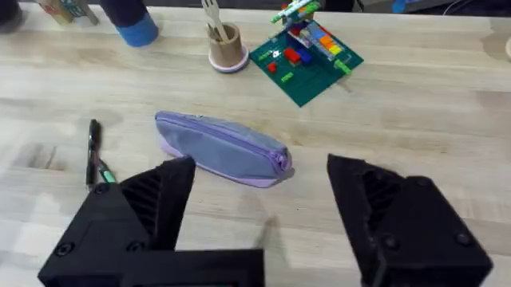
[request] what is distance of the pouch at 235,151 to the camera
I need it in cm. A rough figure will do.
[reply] 41 centimeters.
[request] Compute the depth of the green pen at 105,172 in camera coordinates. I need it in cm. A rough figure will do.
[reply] 50 centimeters.
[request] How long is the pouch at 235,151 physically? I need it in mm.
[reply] 205 millimeters.
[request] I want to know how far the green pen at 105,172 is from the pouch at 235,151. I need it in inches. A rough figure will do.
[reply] 10 inches.
